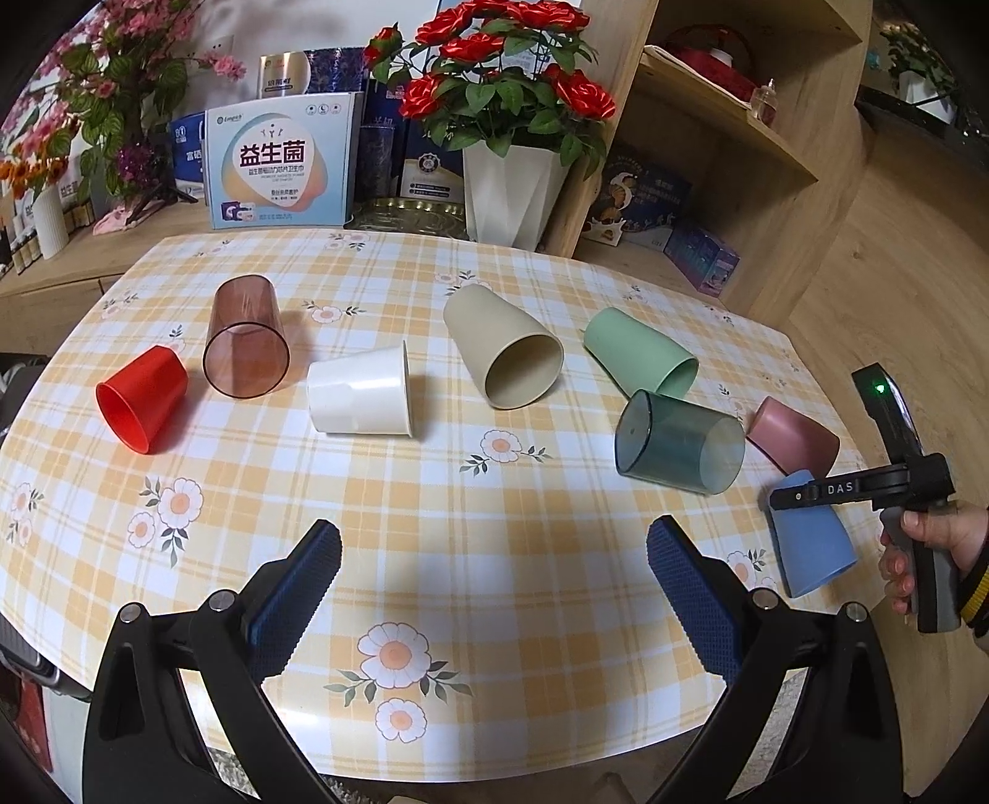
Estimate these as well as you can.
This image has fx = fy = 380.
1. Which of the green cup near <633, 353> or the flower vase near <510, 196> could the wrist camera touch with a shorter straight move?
the green cup
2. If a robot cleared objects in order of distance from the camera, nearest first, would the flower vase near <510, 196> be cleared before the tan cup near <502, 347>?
no
